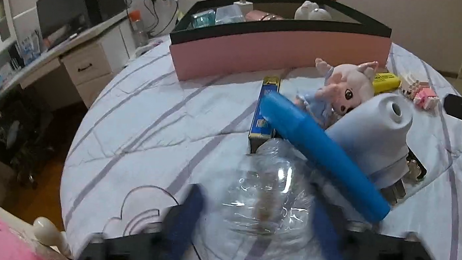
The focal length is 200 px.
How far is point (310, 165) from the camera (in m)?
0.117
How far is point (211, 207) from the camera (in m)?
0.110
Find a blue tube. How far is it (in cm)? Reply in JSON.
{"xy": [294, 125], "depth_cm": 11.2}
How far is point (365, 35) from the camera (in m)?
0.198
